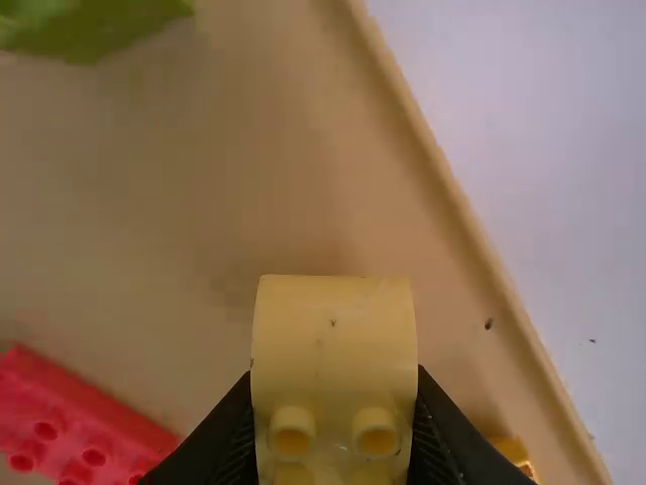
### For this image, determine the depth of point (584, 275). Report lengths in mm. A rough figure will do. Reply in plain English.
125mm, roughly.

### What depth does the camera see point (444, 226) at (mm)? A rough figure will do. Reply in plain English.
The camera is 117mm from point (444, 226).

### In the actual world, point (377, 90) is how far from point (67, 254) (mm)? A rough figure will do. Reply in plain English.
Roughly 105mm.

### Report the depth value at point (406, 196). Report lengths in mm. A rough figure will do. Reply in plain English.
Maybe 113mm.

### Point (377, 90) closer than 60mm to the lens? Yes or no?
No.

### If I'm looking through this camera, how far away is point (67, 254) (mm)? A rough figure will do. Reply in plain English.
Maybe 121mm.

